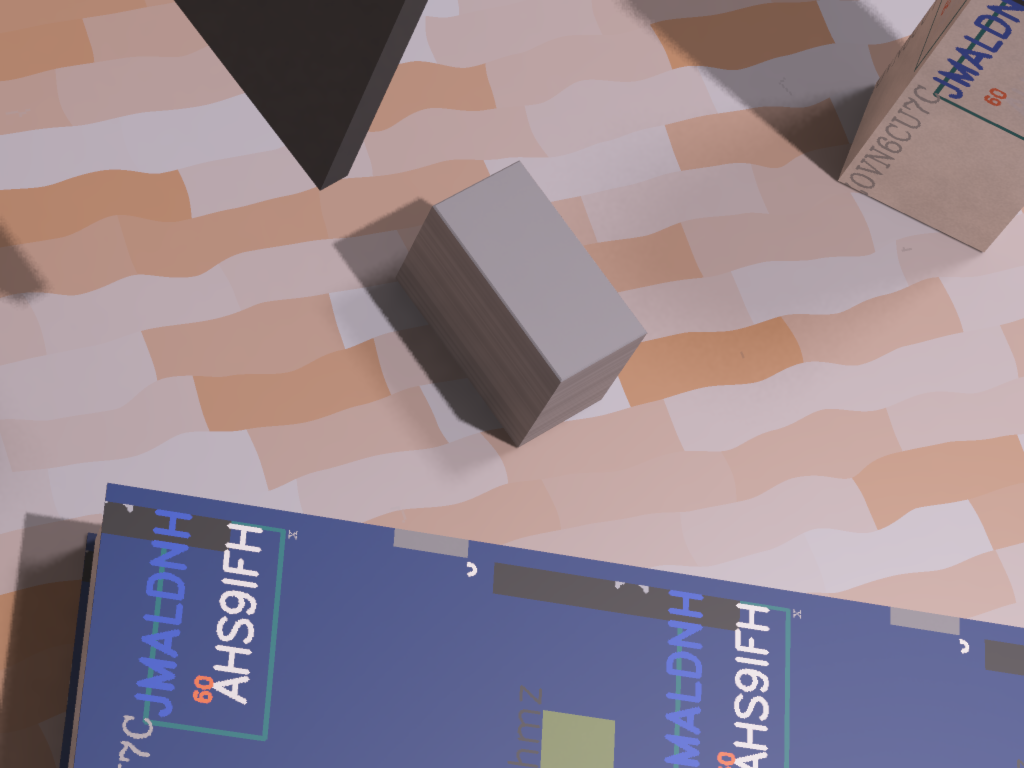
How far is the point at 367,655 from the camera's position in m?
0.754

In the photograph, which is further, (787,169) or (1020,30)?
(787,169)

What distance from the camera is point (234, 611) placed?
74.9 centimetres

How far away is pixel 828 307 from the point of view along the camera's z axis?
87.0 centimetres

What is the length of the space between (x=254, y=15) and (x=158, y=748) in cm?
17.0

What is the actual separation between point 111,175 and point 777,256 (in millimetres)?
184

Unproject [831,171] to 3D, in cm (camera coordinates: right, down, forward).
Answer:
(9.0, -6.0, 89.0)

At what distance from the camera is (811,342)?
86.4cm

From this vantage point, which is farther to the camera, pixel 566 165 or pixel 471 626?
pixel 566 165

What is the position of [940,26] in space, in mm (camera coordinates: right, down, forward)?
(113, -94, 836)

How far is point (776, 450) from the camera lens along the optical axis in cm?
84.6

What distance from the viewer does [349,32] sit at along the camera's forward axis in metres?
0.669

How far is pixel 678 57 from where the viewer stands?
89.3cm

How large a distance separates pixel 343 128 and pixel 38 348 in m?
0.145

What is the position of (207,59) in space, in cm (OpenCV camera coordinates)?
(-8.2, -8.7, 85.1)

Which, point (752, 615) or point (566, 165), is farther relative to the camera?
point (566, 165)

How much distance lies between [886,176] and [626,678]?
0.185 metres

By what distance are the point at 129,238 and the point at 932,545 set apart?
0.747 ft

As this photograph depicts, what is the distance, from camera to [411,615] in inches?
29.97

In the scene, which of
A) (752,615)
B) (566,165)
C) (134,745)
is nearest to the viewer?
(134,745)

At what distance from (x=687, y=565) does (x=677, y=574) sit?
0.126 feet

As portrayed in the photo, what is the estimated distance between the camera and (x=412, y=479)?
81.3cm

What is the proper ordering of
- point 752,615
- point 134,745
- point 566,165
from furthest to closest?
point 566,165, point 752,615, point 134,745
